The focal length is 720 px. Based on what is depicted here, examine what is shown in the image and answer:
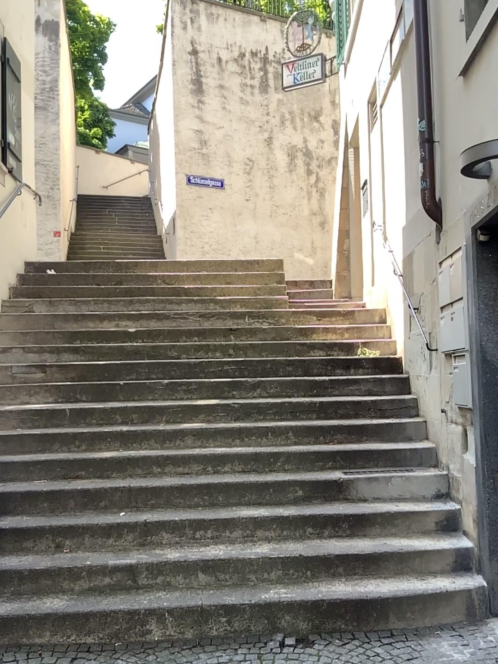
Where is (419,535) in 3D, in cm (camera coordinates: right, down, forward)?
(103, 122, 426)

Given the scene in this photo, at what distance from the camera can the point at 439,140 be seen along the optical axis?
4.74 metres

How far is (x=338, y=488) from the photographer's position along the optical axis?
4762mm

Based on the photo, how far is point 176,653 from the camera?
3.54 m

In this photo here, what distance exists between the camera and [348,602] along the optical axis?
3784 mm

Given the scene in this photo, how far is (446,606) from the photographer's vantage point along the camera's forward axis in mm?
3826

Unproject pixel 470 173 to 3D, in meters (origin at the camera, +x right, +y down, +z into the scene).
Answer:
(1.21, -0.87, 3.95)

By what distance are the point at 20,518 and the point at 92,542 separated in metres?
0.50

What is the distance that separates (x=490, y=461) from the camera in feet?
12.9

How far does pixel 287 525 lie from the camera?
4469 millimetres

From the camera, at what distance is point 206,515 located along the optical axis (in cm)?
453

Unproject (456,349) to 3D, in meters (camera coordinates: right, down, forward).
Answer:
(1.31, 0.11, 4.49)

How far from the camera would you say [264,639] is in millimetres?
3655
